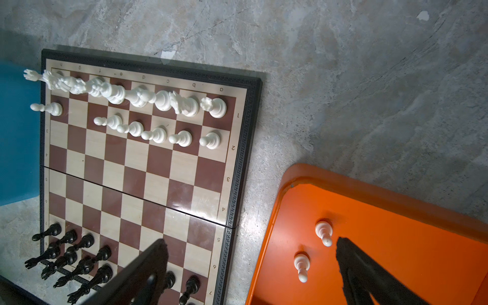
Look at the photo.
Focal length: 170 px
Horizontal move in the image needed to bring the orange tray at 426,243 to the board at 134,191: left.
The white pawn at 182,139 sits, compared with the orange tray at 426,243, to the left in the photo.
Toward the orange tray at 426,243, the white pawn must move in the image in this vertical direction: down.
